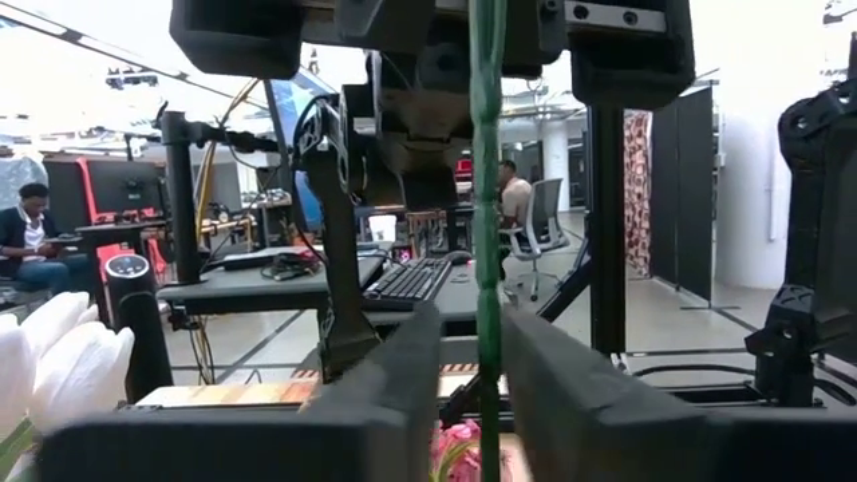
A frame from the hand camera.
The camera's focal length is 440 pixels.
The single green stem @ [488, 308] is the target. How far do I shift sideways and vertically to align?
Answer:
In its own frame, the gripper should go toward the single green stem @ [488, 308] by 0.3 cm right and 0.6 cm up.
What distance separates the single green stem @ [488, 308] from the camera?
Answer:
The single green stem @ [488, 308] lies at roughly 10.3 cm from the camera.
